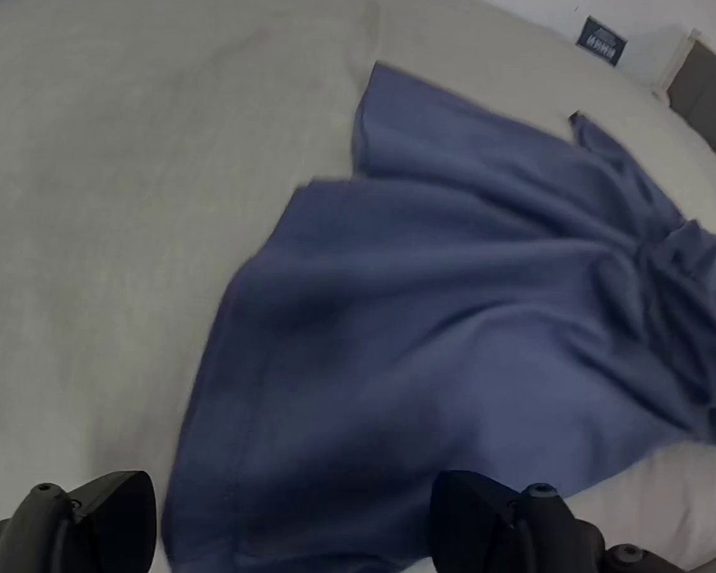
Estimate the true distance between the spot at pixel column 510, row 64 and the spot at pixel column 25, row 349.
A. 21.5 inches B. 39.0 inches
A. 21.5 inches
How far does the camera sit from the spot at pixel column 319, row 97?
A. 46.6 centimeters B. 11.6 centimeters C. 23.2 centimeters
C. 23.2 centimeters
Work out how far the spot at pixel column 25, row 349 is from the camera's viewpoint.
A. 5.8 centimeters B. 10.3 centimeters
B. 10.3 centimeters
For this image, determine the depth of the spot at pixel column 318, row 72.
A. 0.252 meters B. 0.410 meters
A. 0.252 meters
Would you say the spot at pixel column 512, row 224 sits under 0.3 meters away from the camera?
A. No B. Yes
B. Yes
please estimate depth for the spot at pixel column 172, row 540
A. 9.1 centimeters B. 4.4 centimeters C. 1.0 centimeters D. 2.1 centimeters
A. 9.1 centimeters
